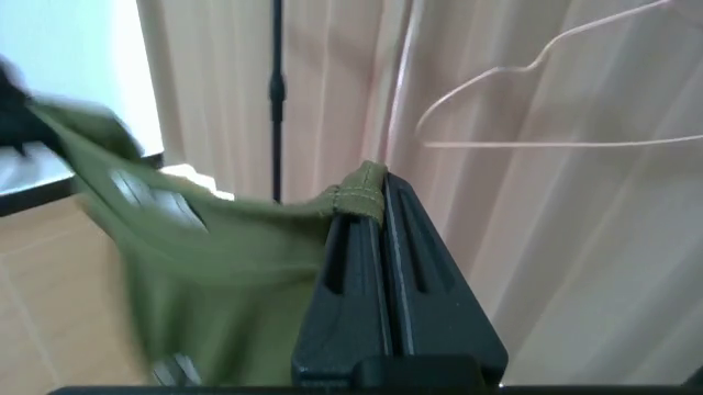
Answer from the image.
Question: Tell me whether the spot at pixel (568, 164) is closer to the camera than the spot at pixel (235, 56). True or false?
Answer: true

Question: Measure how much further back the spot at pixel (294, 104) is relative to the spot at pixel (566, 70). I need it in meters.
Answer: roughly 0.393 m

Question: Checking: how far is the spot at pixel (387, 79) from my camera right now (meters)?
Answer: roughly 0.802 m

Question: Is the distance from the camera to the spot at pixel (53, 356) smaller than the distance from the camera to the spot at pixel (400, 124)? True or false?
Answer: false

